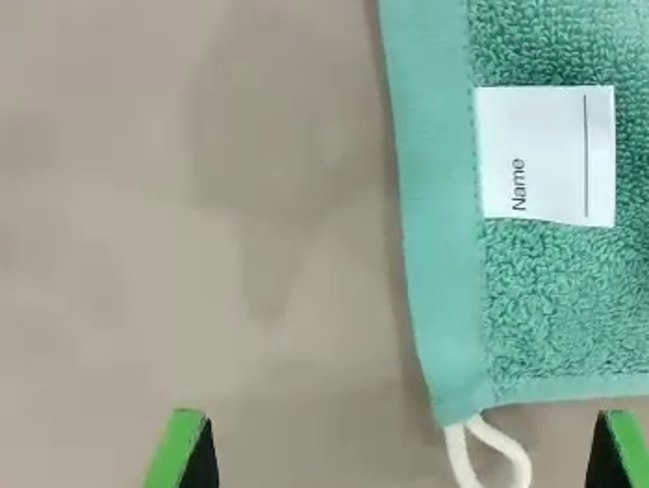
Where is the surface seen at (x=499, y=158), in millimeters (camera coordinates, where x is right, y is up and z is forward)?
(39, 19, 147)

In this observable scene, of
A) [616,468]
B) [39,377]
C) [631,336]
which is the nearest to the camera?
[616,468]

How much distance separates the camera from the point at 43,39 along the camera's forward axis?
14.7 cm

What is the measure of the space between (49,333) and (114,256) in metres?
0.033

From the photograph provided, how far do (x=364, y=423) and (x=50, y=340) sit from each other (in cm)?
9.0

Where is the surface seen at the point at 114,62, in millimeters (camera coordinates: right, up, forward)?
(-49, 42, 148)

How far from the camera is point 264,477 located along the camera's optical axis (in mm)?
188

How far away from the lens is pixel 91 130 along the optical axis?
6.08 inches

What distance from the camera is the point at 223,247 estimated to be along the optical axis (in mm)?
162

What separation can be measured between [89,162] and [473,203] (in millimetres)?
92

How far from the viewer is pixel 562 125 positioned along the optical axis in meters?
0.140

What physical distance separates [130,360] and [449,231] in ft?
0.302

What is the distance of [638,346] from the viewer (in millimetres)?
161

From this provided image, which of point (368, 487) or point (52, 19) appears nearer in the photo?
point (52, 19)

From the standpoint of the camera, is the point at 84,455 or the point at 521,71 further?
the point at 84,455

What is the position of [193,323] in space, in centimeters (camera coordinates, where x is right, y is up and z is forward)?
(-3.4, -2.0, 17.1)

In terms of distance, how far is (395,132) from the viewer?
5.78 inches

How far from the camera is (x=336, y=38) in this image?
14.2 cm

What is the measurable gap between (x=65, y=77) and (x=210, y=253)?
56 mm

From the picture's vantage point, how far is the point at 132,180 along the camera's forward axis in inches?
6.23

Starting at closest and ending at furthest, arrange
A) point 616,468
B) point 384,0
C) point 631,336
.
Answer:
point 616,468 → point 384,0 → point 631,336

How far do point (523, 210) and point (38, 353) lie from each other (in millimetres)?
137

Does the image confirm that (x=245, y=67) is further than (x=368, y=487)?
No
